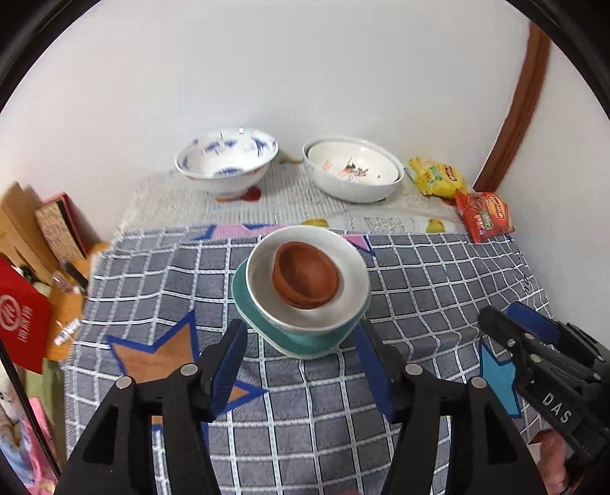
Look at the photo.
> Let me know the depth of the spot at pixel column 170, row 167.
0.441 meters
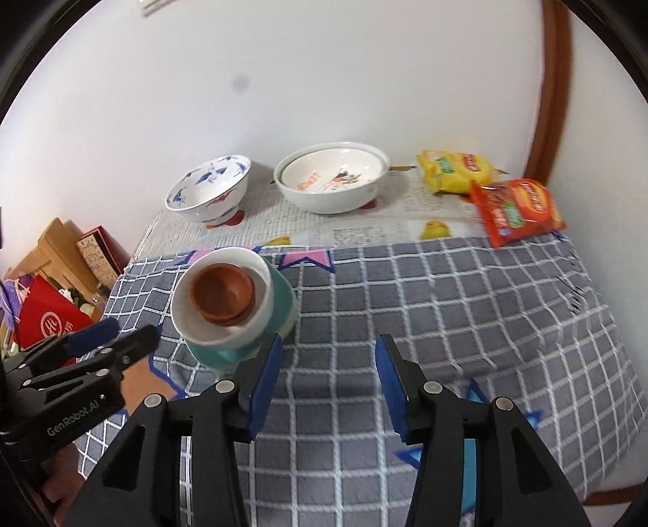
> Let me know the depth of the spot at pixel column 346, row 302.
0.306 meters
